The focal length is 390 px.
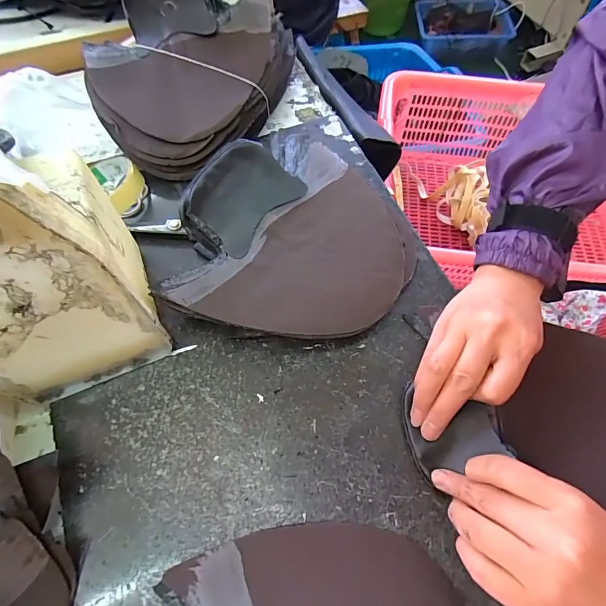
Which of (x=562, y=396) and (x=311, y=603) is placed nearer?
(x=311, y=603)

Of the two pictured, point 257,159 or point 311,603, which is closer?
point 311,603

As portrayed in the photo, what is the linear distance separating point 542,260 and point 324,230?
0.168 meters

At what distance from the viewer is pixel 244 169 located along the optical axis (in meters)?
0.320

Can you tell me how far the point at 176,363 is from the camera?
0.323 metres

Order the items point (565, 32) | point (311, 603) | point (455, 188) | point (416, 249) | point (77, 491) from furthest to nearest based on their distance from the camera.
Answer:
point (565, 32) → point (455, 188) → point (416, 249) → point (77, 491) → point (311, 603)

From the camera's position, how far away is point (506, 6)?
5.683ft

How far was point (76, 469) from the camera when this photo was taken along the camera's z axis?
0.288m

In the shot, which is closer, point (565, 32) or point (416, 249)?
point (416, 249)

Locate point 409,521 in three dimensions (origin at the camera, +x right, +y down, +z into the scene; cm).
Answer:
(7.2, 14.8, 26.6)

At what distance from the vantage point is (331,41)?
103.2 cm

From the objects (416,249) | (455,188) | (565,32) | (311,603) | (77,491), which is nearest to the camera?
(311,603)

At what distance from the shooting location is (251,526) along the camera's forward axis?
268 mm

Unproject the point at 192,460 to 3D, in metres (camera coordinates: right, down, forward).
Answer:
(-0.080, 0.114, 0.289)

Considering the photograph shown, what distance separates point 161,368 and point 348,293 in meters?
0.162

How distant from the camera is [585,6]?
140.3 centimetres

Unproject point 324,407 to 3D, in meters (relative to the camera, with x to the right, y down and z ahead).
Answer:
(0.017, 0.080, 0.303)

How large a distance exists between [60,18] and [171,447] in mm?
569

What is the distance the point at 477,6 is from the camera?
5.837ft

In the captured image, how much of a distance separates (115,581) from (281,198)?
294 millimetres

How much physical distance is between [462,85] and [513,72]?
1.421 metres

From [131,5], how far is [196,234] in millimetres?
282

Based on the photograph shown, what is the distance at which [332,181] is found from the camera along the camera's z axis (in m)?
0.349
